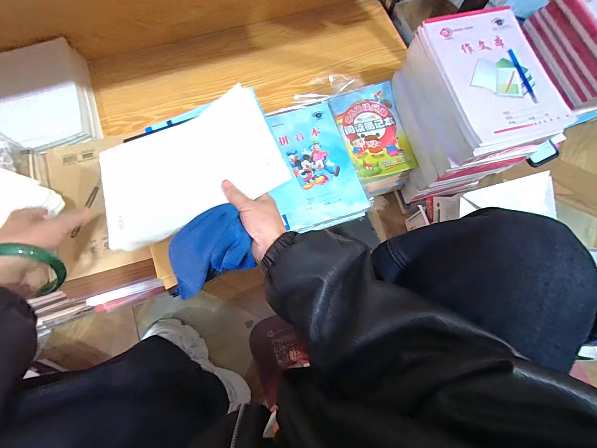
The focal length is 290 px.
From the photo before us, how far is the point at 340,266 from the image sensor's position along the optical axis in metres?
0.329

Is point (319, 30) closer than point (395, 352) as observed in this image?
No

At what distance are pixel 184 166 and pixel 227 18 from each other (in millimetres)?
539

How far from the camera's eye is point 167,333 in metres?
0.597

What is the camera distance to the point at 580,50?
1.937ft

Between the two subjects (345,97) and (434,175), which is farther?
(345,97)

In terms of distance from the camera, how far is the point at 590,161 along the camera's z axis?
796 mm

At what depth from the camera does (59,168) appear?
52.8cm

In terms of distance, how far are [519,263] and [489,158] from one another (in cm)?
34.5

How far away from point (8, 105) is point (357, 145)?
71.3 cm

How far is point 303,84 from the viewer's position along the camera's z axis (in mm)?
687

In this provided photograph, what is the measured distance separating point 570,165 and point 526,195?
1.385ft

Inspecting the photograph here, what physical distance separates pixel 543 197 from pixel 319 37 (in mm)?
614

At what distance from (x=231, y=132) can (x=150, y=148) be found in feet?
0.434

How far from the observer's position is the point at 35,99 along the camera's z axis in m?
0.592

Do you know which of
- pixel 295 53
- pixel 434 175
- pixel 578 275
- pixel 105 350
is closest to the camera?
pixel 578 275

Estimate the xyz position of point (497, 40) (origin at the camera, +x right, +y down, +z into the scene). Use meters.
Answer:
(0.351, -0.324, 0.510)

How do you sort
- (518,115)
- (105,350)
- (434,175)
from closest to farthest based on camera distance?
(518,115)
(434,175)
(105,350)

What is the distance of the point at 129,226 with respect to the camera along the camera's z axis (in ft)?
1.330

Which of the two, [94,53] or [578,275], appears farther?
[94,53]

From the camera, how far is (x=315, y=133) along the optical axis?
1.982ft

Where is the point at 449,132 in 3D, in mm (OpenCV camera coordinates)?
(260, -158, 499)

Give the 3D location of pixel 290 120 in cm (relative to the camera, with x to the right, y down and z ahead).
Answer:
(-1.7, -21.7, 60.9)
